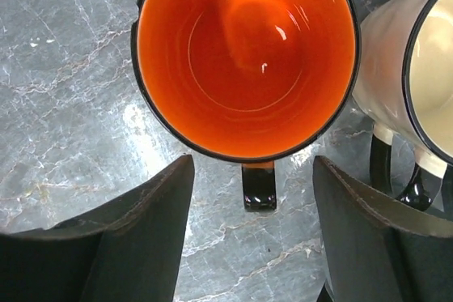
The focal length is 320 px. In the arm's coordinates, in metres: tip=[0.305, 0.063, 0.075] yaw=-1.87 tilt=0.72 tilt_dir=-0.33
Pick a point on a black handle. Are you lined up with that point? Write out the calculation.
Black handle: at (260, 191)
Spot straight below the gripper: (253, 162)
Gap right in the picture ≈ 0.003 m
Gap up in the picture ≈ -0.011 m
Picture right, in the arm's axes = (cos(yaw), sin(yaw)) = (cos(-1.87), sin(-1.87)) = (-0.295, -0.956)
Picture up, in the arm's axes = (-sin(yaw), cos(yaw)) = (0.956, -0.295)
Move = gap right × picture right + gap up × picture up = 0.003 × (-0.295, -0.956) + (-0.011) × (0.956, -0.295) = (-0.011, 0.000) m
Goal = tip + move = (0.305, 0.063) + (-0.011, 0.000) = (0.294, 0.063) m
Distance to move = √((-0.011)² + 0.000²) = 0.011 m
Lined up (within 0.02 m)? 0.011 < 0.02, so yes
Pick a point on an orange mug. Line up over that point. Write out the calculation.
Orange mug: at (245, 33)
Spot straight below the gripper: (253, 162)
Gap right in the picture ≈ -0.002 m
Gap up in the picture ≈ 0.065 m
Picture right, in the arm's axes = (cos(yaw), sin(yaw)) = (cos(-1.87), sin(-1.87)) = (-0.295, -0.956)
Picture up, in the arm's axes = (-sin(yaw), cos(yaw)) = (0.956, -0.295)
Move = gap right × picture right + gap up × picture up = -0.002 × (-0.295, -0.956) + 0.065 × (0.956, -0.295) = (0.063, -0.017) m
Goal = tip + move = (0.305, 0.063) + (0.063, -0.017) = (0.368, 0.046) m
Distance to move = √(0.063² + (-0.017)²) = 0.065 m
Lined up before the move (within 0.02 m)? 0.065 ≥ 0.02, so no
